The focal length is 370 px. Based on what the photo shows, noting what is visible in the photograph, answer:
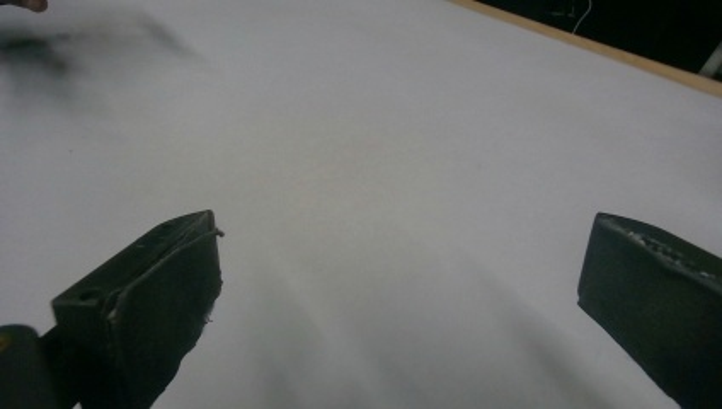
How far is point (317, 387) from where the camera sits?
0.135 m

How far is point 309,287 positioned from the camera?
165mm

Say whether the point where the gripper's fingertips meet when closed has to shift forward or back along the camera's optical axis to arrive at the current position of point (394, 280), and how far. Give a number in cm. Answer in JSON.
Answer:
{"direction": "forward", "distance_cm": 5.8}

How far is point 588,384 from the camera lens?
0.139m

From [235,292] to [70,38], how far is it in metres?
0.344

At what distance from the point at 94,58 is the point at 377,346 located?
1.134ft

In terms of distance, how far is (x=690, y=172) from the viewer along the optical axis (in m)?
0.237

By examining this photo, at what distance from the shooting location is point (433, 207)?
205mm

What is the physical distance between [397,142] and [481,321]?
13.1cm

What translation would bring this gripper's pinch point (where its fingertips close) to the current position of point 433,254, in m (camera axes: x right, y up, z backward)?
(0.027, -0.018, -0.069)

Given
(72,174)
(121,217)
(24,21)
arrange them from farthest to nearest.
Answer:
(24,21) → (72,174) → (121,217)

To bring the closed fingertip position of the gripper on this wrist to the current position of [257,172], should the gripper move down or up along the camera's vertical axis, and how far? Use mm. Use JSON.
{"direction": "up", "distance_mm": 25}

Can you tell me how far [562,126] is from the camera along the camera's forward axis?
270mm

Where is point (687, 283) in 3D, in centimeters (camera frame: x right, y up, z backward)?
(5.6, -1.4, -6.3)

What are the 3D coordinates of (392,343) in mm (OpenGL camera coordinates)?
(13, -56, -148)

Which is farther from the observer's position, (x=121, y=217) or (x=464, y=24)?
(x=464, y=24)

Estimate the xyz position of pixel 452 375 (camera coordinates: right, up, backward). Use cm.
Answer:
(3.5, -6.5, -14.0)

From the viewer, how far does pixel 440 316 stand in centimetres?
15.8

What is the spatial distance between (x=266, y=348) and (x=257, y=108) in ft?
0.604

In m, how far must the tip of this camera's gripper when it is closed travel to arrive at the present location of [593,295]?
0.055

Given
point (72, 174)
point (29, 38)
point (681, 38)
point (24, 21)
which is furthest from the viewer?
point (681, 38)

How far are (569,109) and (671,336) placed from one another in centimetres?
26.7

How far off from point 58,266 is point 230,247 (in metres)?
0.076

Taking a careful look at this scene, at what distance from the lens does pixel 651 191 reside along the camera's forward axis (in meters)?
0.222

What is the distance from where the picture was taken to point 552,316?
160mm

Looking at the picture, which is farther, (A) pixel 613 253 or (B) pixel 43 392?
(A) pixel 613 253
